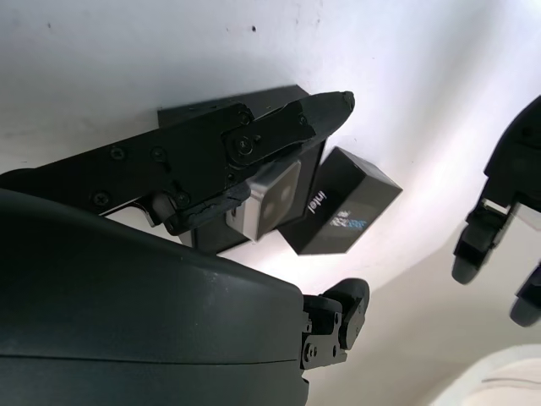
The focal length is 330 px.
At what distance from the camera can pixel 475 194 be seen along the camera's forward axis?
2.273 ft

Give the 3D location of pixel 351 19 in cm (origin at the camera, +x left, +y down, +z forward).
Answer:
(-4.3, -10.7, 19.1)

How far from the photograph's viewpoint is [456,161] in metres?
0.474

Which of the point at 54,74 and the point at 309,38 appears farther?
the point at 309,38

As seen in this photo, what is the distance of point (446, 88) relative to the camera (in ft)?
1.021

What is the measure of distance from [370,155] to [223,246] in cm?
18.0

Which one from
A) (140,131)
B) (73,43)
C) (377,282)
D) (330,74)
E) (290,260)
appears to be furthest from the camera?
(377,282)

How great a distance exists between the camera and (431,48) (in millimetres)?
255

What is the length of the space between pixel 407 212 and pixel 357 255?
0.327 ft

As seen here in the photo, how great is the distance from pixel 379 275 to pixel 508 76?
0.443 m

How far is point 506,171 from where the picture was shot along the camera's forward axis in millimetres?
224

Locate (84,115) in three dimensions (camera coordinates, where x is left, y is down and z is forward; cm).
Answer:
(8.3, -3.8, 14.2)

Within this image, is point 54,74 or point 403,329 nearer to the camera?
point 54,74

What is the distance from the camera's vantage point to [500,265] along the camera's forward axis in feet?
3.886

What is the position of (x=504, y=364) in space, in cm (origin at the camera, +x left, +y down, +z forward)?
(-52.0, 36.7, 75.5)

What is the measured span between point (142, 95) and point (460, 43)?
25.9 cm

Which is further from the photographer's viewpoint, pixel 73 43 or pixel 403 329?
pixel 403 329

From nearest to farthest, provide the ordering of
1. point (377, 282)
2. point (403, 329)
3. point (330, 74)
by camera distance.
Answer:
point (330, 74) → point (377, 282) → point (403, 329)

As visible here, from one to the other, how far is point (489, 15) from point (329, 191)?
0.194m

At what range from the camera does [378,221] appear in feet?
1.509

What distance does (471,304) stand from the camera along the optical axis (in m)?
1.075

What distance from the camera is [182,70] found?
0.505ft

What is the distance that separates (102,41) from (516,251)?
1484 mm
